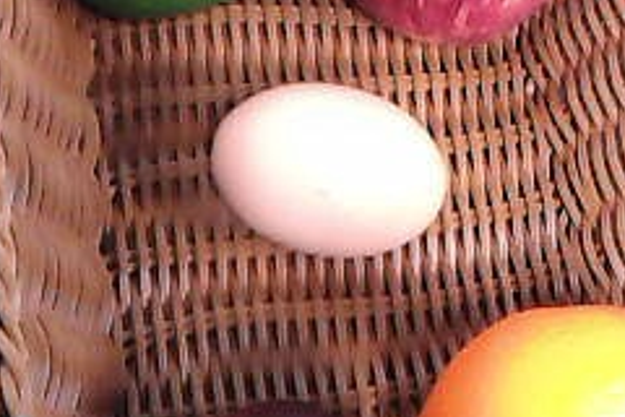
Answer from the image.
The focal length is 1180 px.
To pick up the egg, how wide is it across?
~5.9 centimetres
